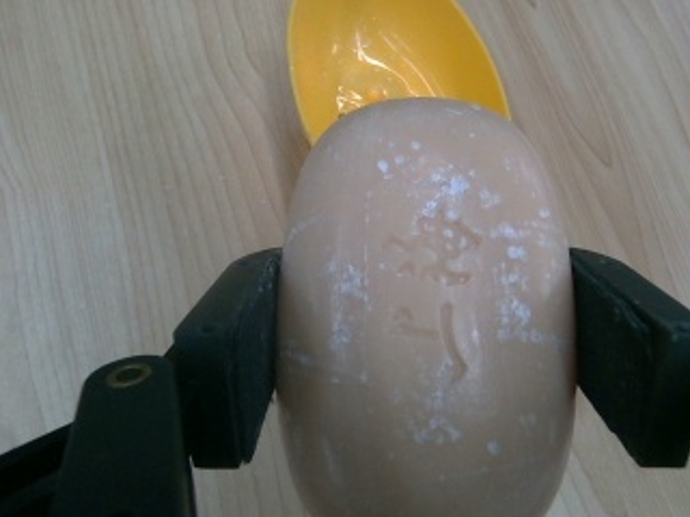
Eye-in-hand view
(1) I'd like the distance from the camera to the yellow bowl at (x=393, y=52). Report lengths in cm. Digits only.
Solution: 19.9
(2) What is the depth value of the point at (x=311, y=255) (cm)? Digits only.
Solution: 8.2
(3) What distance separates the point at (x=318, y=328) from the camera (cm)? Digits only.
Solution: 7.8
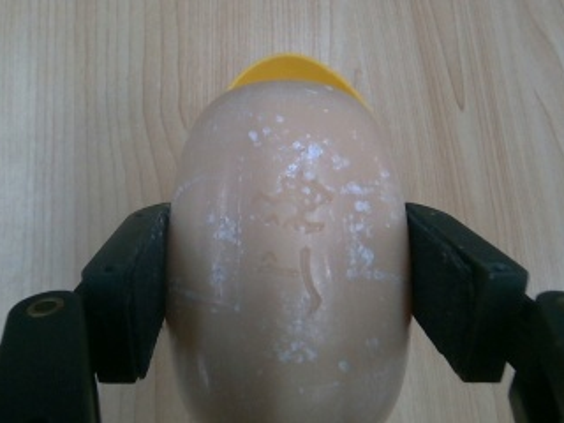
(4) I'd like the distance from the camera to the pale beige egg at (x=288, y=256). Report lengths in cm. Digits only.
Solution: 7.4
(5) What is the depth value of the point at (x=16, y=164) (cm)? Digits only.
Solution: 18.0
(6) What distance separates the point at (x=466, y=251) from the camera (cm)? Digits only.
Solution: 7.4
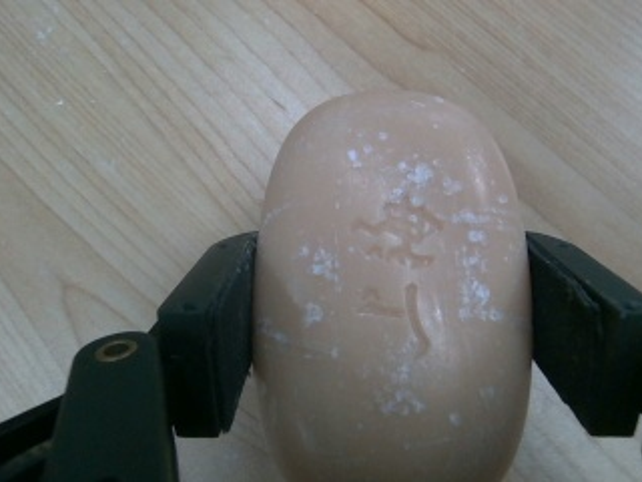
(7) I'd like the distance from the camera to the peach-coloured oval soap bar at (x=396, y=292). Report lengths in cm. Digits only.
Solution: 7.4
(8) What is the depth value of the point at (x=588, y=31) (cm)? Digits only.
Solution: 13.8
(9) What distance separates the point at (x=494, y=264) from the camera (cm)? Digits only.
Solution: 7.7
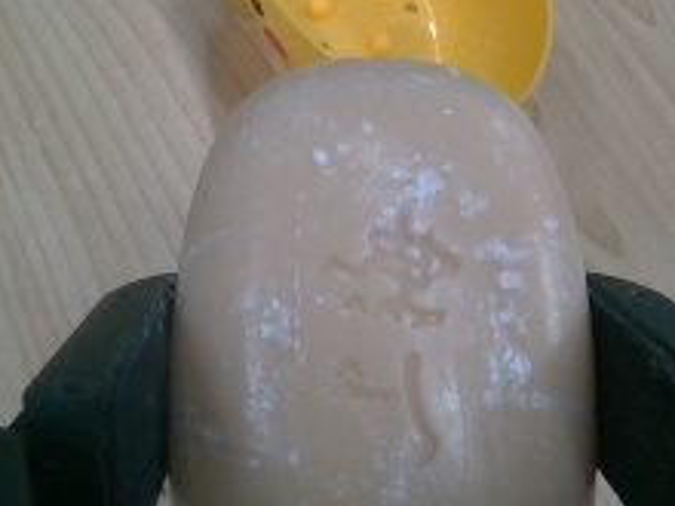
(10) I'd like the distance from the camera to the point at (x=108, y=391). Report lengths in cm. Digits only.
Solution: 6.6
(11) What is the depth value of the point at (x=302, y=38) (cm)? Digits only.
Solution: 16.0
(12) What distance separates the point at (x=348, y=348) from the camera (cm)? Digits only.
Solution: 7.6
